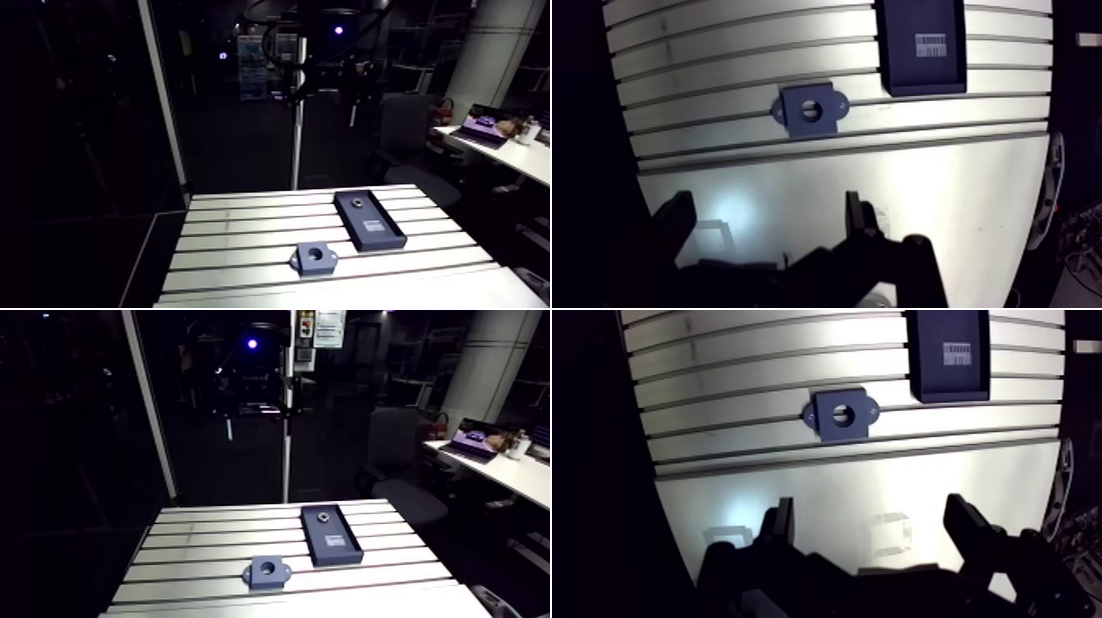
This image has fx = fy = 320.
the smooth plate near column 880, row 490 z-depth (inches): 21
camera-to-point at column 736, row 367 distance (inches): 18
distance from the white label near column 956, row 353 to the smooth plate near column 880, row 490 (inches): 10
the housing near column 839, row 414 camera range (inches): 19
